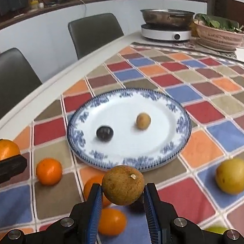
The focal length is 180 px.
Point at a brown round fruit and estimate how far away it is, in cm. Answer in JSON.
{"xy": [123, 185], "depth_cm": 10.6}
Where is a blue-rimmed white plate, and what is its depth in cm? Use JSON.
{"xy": [167, 155], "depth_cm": 25.3}
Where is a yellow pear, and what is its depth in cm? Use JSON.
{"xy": [233, 175], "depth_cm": 18.7}
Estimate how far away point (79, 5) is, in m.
1.04
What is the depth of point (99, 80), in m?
0.47
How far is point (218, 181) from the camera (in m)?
0.20
